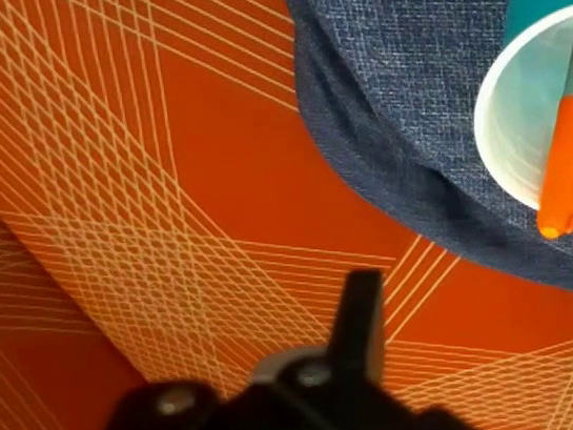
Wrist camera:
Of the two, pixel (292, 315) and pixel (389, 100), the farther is pixel (292, 315).
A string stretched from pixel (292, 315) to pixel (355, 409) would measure 32 inches.
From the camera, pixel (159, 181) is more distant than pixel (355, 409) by 28 inches.
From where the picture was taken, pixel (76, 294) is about 37 inches away.
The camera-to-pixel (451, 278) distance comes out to 33 inches.
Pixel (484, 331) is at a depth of 35 inches.
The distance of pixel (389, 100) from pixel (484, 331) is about 22 inches.
